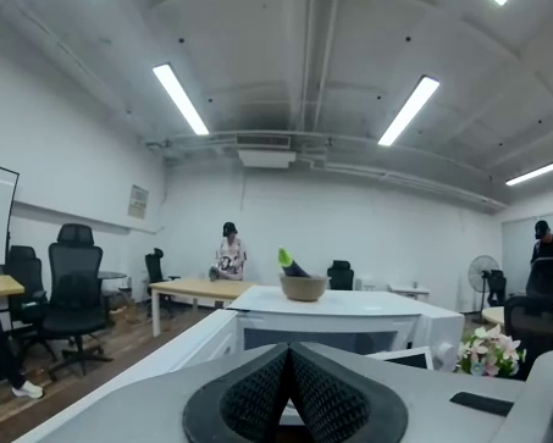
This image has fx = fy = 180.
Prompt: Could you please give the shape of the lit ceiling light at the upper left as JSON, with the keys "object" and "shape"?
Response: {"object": "ceiling light", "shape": "long, narrow rectangle"}

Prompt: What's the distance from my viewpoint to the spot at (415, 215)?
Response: Its depth is about 12 ft.

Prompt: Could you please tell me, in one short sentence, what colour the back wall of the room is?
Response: The back wall is white.

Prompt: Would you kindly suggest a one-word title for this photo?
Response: Workspace

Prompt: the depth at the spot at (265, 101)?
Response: It's roughly 9 ft from the lens.

